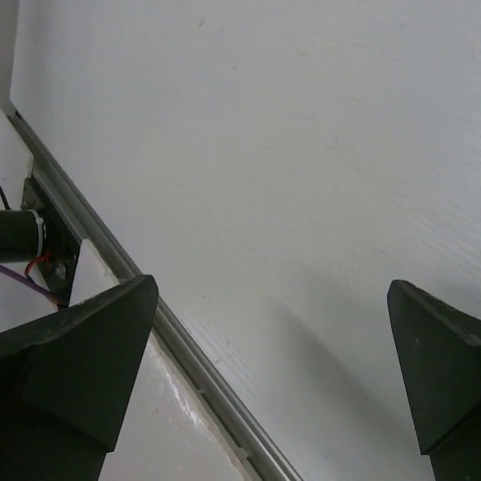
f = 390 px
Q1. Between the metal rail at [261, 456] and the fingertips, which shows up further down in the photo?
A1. The metal rail at [261, 456].

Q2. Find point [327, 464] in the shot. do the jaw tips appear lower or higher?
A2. Higher.

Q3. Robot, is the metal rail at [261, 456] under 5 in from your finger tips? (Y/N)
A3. N.

